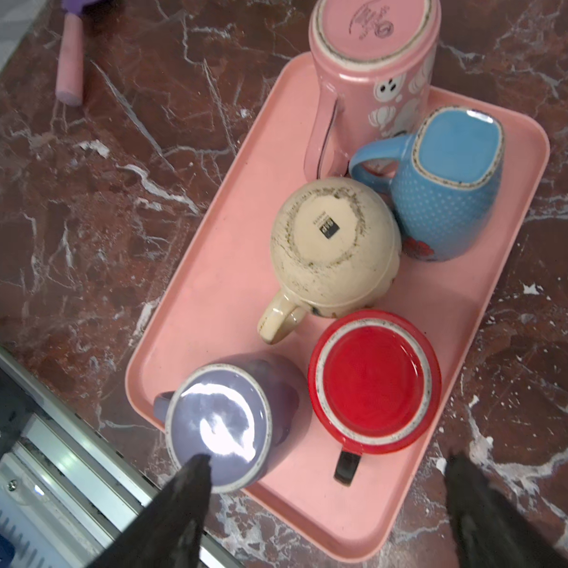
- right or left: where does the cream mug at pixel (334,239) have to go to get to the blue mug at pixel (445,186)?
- right
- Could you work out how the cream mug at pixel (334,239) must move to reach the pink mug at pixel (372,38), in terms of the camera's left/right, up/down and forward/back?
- right: 0.024 m; up: 0.120 m; back: 0.007 m
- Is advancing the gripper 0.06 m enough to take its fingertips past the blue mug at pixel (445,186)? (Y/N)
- N
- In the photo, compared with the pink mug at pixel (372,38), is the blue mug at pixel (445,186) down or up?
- down
